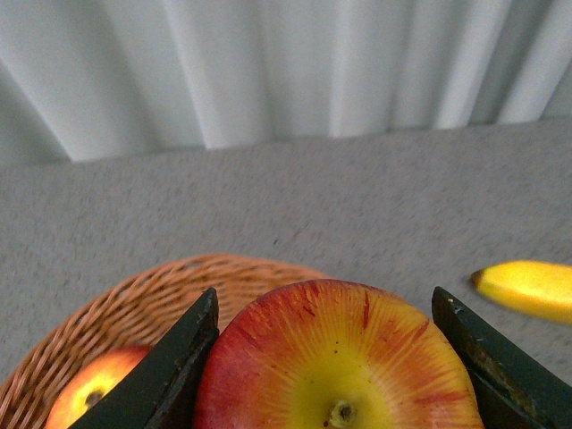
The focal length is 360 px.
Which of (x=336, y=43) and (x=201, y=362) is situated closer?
(x=201, y=362)

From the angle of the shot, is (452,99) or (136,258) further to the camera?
(452,99)

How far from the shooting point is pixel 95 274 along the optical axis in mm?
295

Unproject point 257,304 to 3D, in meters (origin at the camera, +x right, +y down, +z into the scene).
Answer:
(-0.006, 0.019, 0.081)

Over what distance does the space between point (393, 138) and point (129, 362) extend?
32.8 centimetres

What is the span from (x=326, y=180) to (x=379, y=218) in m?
0.067

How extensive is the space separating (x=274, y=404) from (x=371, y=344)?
0.074 feet

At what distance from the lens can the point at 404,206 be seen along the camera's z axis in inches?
12.61

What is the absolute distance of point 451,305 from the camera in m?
0.088

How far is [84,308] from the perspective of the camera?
0.200 meters

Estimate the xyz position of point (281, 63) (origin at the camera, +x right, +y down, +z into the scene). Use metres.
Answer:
(-0.004, -0.153, 0.346)

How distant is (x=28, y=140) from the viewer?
40.9cm

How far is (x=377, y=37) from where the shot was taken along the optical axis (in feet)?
1.042

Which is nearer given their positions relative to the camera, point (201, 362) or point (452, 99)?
point (201, 362)

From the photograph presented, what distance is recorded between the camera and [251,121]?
0.381 meters

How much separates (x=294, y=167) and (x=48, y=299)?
9.62 inches

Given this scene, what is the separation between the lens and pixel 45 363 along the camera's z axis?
18.3 centimetres

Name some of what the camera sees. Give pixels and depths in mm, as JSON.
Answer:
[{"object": "apple", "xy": [335, 366], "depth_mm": 72}]
